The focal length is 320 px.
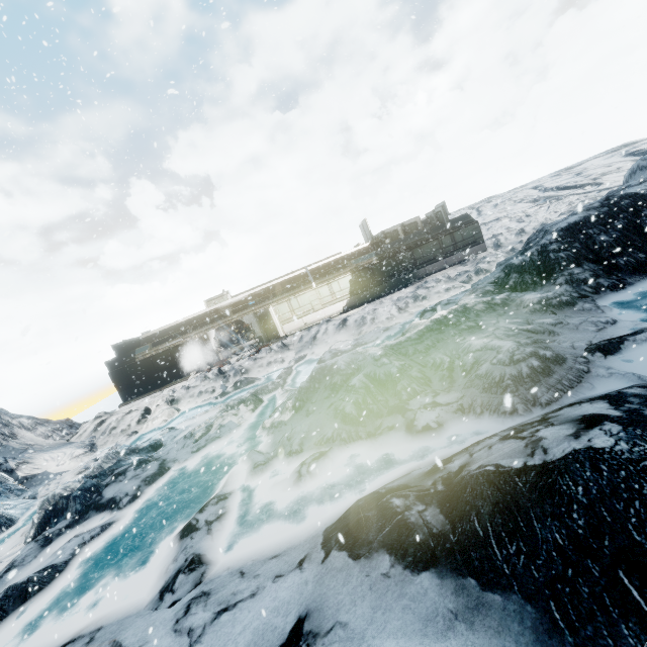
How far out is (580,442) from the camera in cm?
437

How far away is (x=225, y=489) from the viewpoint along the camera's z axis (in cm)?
920

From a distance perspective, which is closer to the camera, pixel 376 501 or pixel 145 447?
pixel 376 501

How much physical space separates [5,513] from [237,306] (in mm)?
18272

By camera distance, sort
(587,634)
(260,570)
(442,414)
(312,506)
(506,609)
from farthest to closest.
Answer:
1. (442,414)
2. (312,506)
3. (260,570)
4. (506,609)
5. (587,634)

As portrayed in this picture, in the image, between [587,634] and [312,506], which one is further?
[312,506]

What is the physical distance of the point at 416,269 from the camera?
1045 inches

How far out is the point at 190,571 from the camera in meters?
6.47

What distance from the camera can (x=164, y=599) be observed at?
6074 millimetres

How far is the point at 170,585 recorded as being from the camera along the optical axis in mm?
6332

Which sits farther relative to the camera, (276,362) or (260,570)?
(276,362)

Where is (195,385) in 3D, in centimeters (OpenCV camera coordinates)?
(-880, 428, 2225)

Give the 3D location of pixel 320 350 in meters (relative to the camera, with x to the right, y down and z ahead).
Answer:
(-0.16, 1.74, 21.06)

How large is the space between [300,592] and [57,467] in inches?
784

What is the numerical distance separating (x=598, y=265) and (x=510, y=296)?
4.00 m

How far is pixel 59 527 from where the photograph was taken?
10.7 metres

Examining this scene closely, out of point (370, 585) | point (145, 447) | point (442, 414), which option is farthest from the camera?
point (145, 447)

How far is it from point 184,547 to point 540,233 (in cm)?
2541

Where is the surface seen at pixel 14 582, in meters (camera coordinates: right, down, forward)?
(-8.50, 7.13, 8.90)

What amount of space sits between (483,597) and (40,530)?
1390 centimetres

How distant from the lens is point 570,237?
47.7 ft

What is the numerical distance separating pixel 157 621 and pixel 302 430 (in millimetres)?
5547

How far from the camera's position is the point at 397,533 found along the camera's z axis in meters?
4.88
